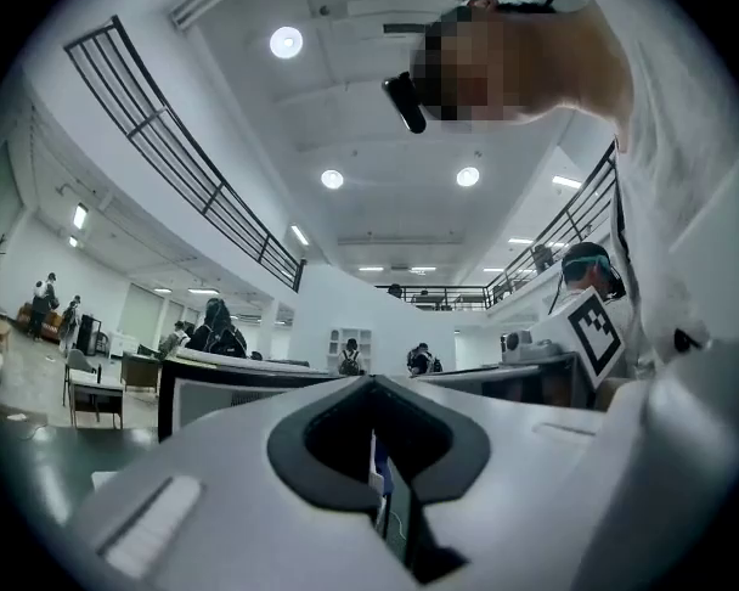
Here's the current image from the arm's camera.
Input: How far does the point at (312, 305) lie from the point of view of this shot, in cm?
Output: 476.9
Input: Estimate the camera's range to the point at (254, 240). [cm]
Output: 329.6
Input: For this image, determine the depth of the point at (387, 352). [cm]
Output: 422.8
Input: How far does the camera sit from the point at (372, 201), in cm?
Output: 546.1
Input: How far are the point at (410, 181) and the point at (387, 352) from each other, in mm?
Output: 4720
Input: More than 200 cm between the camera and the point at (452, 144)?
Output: Yes
